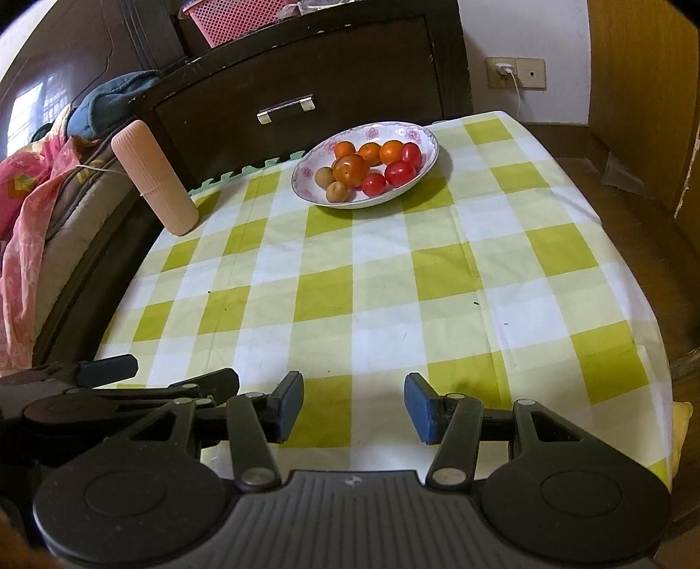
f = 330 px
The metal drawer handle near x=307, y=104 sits 40.7 centimetres from the camera.
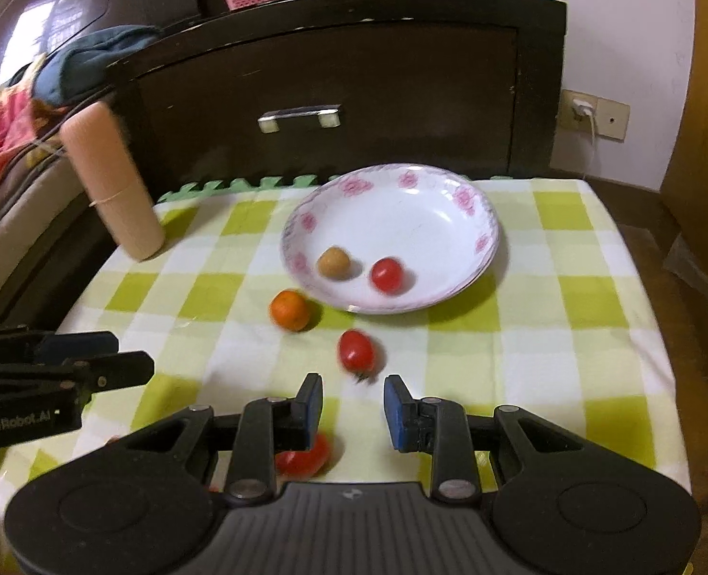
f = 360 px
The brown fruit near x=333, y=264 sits 28.0 centimetres from the camera.
